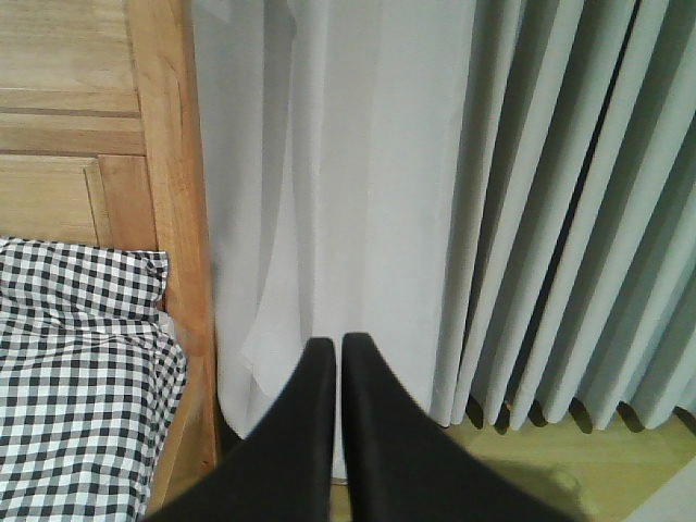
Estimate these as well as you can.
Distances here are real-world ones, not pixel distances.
est. distance point column 97, row 135 to point column 103, row 319 ... 25 cm
est. distance point column 676, row 96 to point column 90, row 259 ... 97 cm
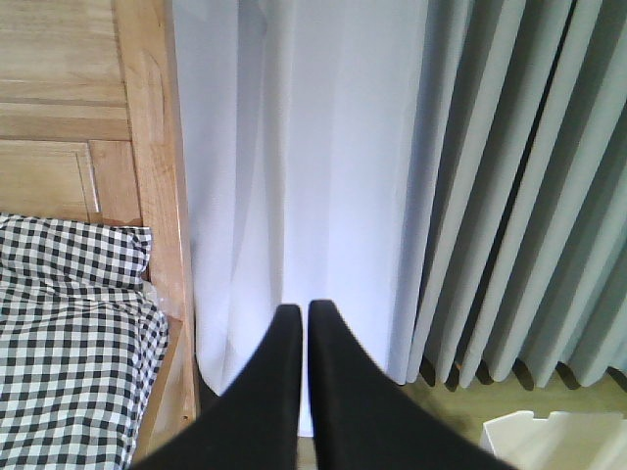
est. distance point column 404, row 340 to point column 487, row 197 ... 41 cm
est. distance point column 200, row 126 to point column 447, row 113 ... 46 cm
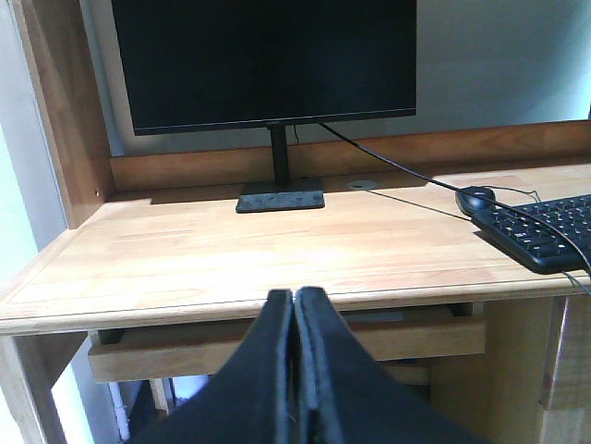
est. distance point column 483, row 131 to point column 64, row 166 ... 87 cm
est. distance point column 467, row 395 to point column 301, row 162 ... 62 cm
